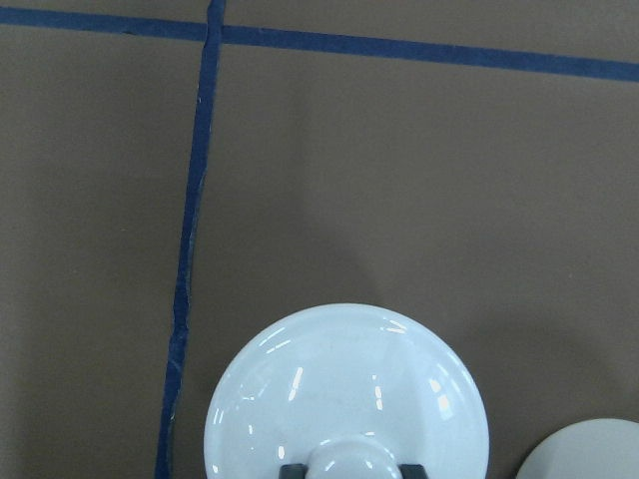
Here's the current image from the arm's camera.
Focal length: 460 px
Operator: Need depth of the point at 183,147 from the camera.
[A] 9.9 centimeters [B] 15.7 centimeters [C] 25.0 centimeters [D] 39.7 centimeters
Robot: [C]
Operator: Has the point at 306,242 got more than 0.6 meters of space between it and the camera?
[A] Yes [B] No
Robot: [B]
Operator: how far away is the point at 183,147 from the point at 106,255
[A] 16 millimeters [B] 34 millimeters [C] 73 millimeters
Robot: [C]
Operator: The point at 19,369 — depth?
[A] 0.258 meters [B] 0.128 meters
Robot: [A]
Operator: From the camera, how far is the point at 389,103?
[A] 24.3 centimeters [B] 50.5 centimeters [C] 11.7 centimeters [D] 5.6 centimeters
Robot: [A]
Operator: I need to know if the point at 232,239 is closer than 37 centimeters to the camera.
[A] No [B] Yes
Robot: [B]
